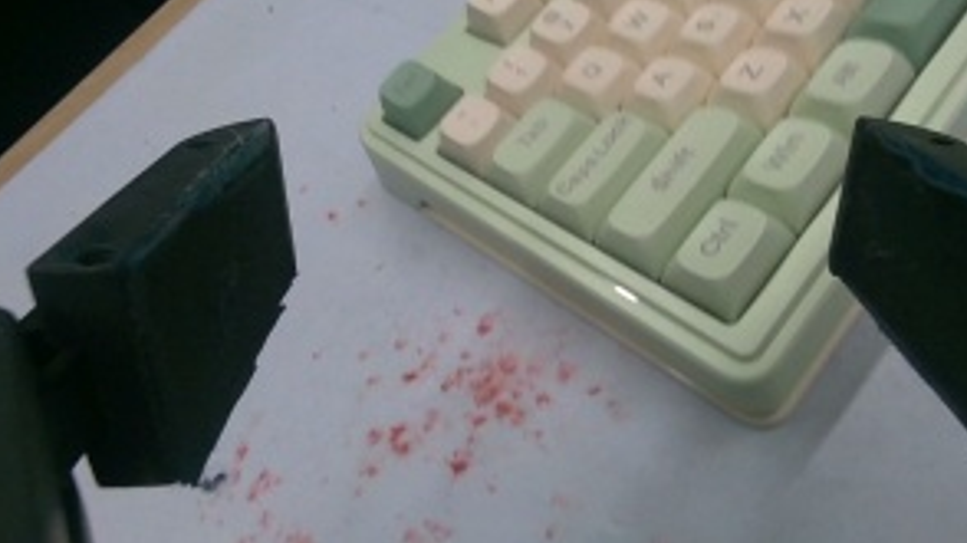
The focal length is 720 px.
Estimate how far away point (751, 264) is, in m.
0.138
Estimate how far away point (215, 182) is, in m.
0.084
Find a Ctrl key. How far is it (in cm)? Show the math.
Pixel: (422, 93)
Endpoints: (398, 126), (433, 71)
Size in pixels = sqrt((433 - 398)^2 + (126 - 71)^2) = 65 px
Physical size: about 1.8 cm
Depth = focal length * physical size / size in pixels = 720 * 1.8 / 65 = 19.9 cm
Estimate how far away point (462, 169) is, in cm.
18.9
